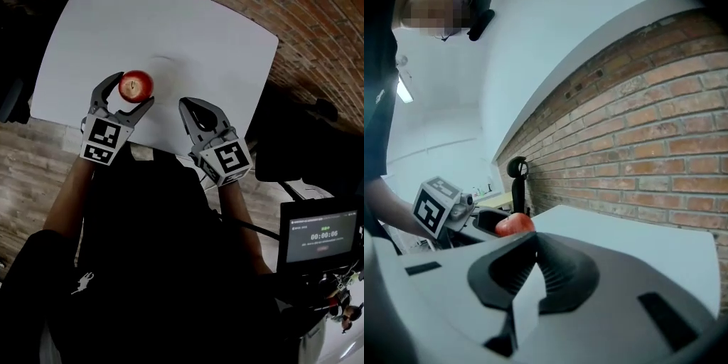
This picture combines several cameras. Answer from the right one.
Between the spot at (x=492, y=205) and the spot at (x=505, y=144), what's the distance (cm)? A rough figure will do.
~76 centimeters.

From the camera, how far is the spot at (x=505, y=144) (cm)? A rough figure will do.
~122 centimeters.

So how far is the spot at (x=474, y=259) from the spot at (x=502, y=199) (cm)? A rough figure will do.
~139 centimeters.

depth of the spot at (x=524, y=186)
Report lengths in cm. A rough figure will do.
~119 centimeters.

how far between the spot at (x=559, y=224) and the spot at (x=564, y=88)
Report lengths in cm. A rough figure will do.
~68 centimeters.

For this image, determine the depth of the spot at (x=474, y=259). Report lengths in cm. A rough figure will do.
~5 centimeters.

